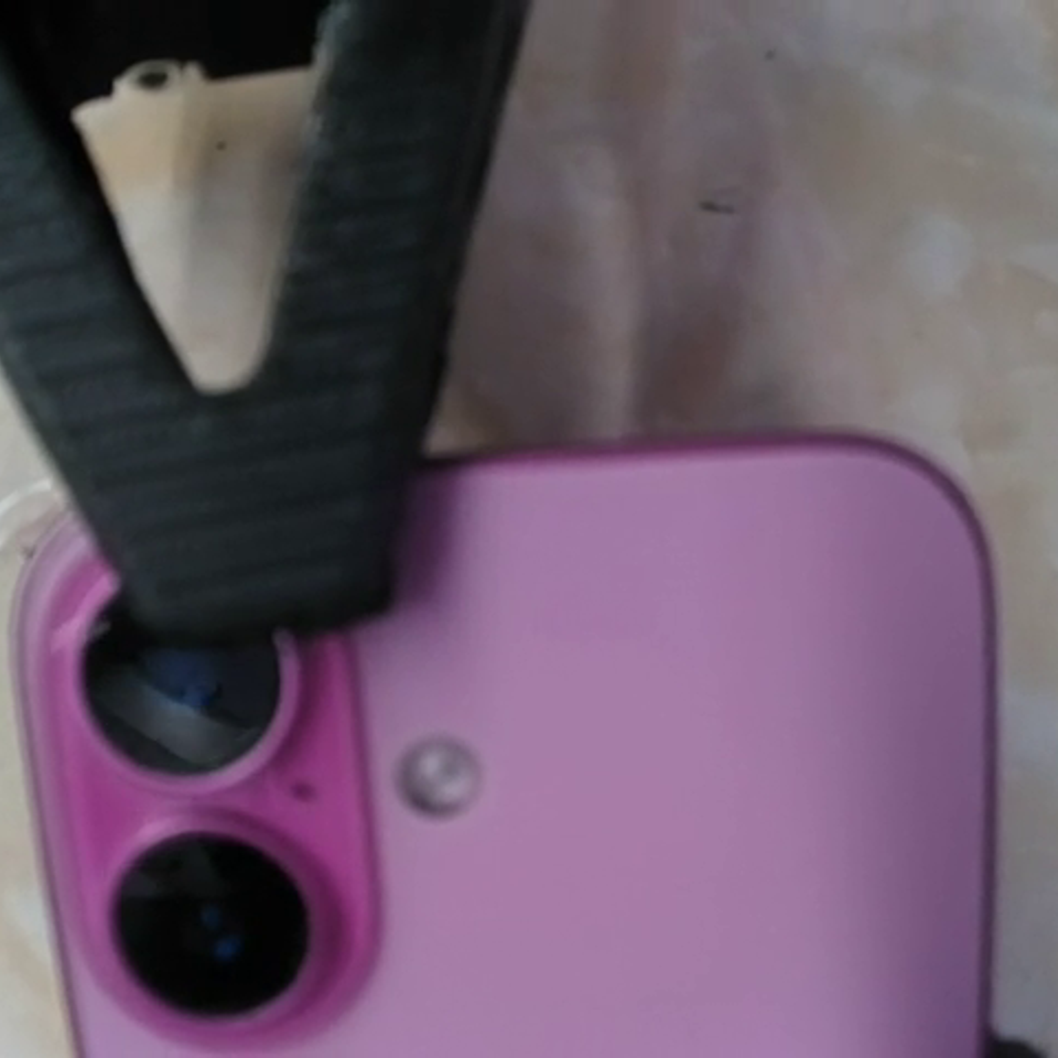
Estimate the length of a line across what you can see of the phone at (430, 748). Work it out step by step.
True size ≈ 6.7 cm
Edges: (29, 748), (992, 748)
Size in pixels = 992 − 29 = 963 px
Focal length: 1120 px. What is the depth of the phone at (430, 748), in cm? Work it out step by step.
Distance from the camera = focal length × true size ÷ size in pixels = 1120 × 6.7 ÷ 963 = 7.8 cm
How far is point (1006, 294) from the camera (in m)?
0.17
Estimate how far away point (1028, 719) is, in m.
0.15
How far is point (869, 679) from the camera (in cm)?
7.5
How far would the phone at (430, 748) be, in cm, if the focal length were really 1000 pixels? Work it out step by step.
Distance from the camera = focal length × true size ÷ size in pixels = 1000 × 6.7 ÷ 963 = 7.0 cm
